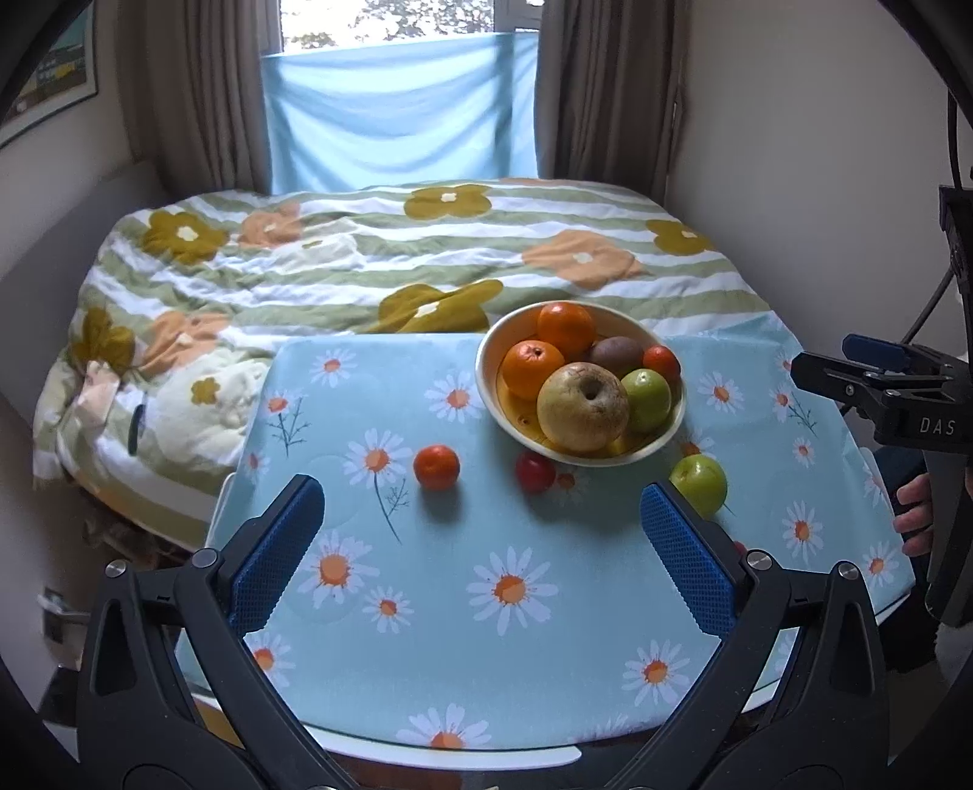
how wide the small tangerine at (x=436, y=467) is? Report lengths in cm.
3.6 cm.
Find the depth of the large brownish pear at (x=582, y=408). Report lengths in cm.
26.3 cm.
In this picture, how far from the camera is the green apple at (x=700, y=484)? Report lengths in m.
0.241 m.
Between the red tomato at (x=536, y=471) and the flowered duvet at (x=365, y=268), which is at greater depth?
The flowered duvet.
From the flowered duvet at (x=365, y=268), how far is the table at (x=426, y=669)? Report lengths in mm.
830 mm.
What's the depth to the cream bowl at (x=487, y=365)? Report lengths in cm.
34.8 cm.
